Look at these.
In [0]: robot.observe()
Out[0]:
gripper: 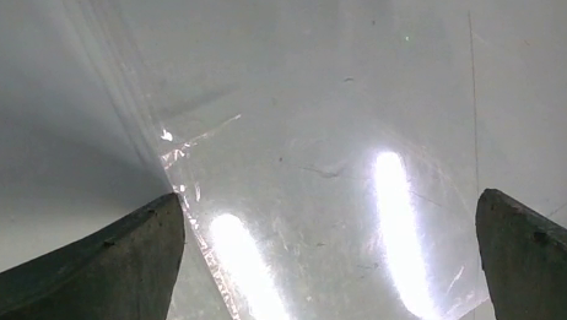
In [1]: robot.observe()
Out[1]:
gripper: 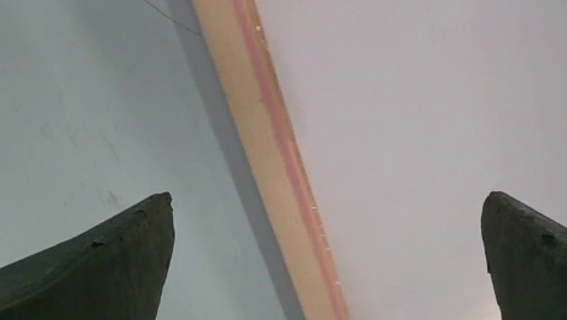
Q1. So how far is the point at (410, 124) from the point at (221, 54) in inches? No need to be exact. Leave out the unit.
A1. 3

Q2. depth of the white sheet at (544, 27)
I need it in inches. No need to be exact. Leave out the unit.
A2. 8

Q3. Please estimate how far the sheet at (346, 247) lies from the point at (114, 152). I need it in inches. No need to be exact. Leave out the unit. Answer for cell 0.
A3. 4

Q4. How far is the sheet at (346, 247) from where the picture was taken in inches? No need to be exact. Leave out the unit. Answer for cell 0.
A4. 8

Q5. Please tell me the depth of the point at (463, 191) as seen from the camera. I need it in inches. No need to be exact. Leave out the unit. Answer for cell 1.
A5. 9

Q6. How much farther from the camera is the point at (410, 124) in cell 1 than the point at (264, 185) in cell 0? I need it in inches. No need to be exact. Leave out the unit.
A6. 2

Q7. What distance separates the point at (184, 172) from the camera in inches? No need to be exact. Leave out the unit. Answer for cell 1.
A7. 10

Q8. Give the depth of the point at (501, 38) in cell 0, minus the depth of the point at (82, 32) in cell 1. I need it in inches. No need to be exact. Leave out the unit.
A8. -2

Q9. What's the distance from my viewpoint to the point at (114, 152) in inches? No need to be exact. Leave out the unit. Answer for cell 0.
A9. 6

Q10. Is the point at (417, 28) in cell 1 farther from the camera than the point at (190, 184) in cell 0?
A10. yep

